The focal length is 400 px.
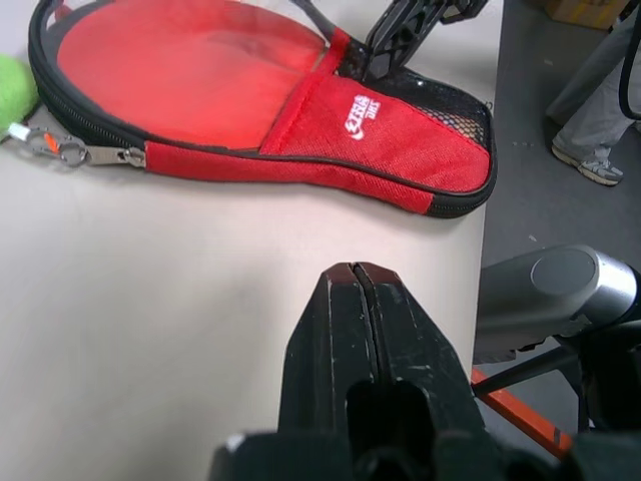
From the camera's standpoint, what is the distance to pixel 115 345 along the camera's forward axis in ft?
0.493

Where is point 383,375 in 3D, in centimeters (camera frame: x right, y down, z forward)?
(1.0, 2.1, 6.1)

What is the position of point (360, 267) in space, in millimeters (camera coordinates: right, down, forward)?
(9, 6, 89)

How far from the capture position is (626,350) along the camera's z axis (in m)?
0.288

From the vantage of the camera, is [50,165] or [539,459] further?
[50,165]

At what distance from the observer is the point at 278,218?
0.195m

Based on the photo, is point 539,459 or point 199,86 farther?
point 199,86

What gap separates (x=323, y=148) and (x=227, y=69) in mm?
83

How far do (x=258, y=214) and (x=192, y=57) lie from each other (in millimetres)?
113

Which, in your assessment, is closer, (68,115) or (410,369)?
(410,369)

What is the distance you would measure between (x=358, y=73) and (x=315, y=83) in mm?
35

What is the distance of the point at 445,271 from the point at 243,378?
10.8 centimetres

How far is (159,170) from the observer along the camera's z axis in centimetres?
18.9

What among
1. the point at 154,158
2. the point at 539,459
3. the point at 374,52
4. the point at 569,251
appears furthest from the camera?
the point at 569,251

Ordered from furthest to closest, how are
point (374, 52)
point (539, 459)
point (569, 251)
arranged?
1. point (569, 251)
2. point (374, 52)
3. point (539, 459)

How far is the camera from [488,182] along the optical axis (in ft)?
0.683

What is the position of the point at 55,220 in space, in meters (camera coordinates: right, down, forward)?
(-0.118, -0.010, 0.174)

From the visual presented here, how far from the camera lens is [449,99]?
0.246 metres

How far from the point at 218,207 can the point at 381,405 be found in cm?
15.0

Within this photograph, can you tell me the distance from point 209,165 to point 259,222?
0.036 m

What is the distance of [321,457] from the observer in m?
0.050

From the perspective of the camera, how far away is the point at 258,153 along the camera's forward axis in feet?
0.630

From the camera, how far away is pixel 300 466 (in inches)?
1.90
